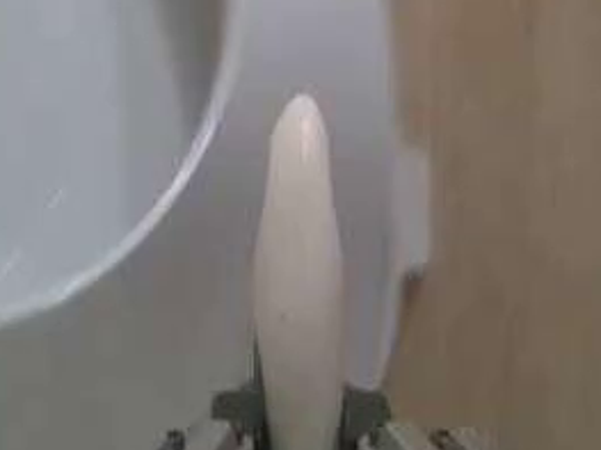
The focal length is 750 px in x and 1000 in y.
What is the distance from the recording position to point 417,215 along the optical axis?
0.684 meters

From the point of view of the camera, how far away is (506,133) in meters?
0.620

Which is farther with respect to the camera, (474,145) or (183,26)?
(474,145)

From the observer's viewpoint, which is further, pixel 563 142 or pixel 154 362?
pixel 563 142

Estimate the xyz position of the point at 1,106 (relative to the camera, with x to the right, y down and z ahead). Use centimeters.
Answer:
(-13.2, -3.9, 31.7)

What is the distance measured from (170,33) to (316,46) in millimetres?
90

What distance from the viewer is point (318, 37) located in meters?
0.316

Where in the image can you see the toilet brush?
[295,286]

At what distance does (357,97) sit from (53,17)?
143 millimetres

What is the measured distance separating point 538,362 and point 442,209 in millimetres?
133

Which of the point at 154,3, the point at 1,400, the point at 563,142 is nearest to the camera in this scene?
the point at 1,400

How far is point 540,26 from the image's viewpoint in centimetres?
59.2

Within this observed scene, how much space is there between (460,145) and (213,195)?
1.350ft

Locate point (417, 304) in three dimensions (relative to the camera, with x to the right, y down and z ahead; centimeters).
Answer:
(10.6, 5.6, 69.8)

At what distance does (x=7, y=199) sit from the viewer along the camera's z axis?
1.035ft

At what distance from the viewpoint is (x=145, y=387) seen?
11.65 inches

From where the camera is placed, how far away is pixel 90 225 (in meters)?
0.338

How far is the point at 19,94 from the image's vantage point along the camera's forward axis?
1.059ft
